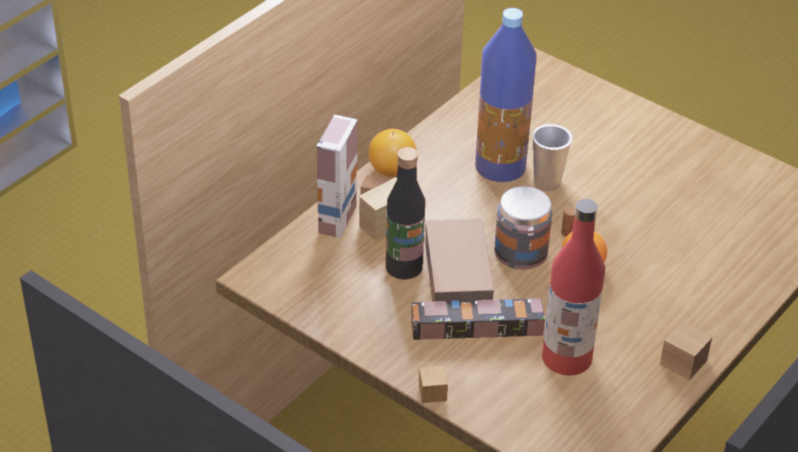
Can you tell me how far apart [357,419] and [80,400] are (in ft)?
3.40

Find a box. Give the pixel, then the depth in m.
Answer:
(337,176), 2.529 m

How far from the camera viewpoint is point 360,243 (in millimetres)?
2607

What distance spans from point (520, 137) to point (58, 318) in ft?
2.88

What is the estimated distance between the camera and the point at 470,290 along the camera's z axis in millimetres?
2459

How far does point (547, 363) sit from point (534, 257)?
209 millimetres

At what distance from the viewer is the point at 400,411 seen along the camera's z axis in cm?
322.3

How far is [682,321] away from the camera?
2416mm

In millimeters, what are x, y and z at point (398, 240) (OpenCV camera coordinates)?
(-1, 22, 2493)

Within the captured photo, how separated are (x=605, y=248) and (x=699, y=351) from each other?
25.0 centimetres

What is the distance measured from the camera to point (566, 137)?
2.68 m

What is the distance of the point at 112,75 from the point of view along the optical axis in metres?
4.04

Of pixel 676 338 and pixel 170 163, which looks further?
pixel 170 163

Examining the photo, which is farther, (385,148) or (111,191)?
(111,191)

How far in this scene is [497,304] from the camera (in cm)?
245.6

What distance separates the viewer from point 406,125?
10.234 feet

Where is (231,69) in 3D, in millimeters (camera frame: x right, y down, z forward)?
(-267, -250, 2581)

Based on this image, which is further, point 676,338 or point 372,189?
point 372,189
